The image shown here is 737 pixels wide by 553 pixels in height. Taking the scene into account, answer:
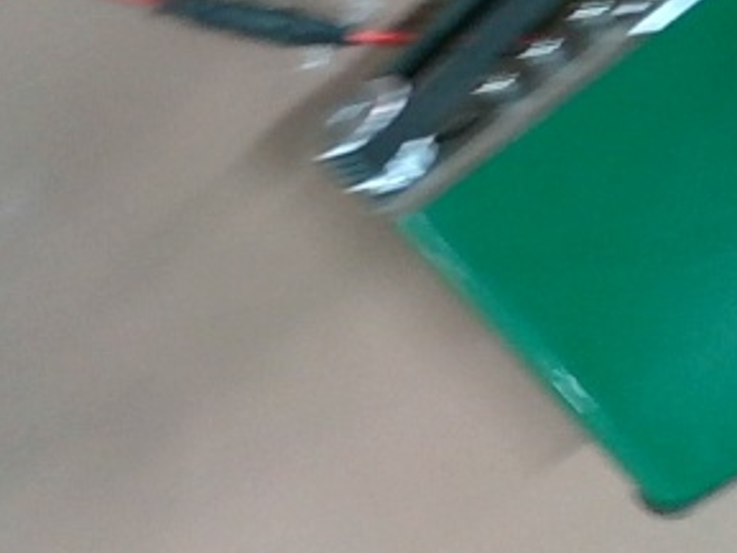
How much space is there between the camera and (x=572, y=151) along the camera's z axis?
26.2cm

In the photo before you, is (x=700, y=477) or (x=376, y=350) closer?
(x=700, y=477)

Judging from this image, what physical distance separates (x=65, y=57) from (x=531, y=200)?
0.145 metres

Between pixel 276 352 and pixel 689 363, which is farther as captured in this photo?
pixel 276 352

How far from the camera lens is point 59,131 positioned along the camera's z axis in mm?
304

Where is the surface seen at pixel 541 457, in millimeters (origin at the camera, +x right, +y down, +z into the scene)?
(68, 73, 407)

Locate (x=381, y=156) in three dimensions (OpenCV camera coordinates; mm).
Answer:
(3, -31, 255)

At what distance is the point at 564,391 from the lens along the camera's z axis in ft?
1.001

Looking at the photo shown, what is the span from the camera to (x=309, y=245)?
0.340 m

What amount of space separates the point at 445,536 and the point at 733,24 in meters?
0.248

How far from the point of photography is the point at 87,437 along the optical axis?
0.365 metres

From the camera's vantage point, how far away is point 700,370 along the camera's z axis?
306mm

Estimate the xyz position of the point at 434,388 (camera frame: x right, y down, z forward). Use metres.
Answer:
(0.024, 0.042, 0.380)

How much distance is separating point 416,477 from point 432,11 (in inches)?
7.42

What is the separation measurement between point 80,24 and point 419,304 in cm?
15.3

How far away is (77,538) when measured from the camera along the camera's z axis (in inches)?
15.33

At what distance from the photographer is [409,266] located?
351 mm

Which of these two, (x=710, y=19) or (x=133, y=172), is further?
(x=133, y=172)

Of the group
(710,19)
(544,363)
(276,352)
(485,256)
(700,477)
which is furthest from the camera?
(276,352)

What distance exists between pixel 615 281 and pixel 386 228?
0.086 metres

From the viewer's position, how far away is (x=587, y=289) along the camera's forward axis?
0.937 feet

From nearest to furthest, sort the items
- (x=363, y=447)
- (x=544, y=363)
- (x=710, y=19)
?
(x=710, y=19) < (x=544, y=363) < (x=363, y=447)

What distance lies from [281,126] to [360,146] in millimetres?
71
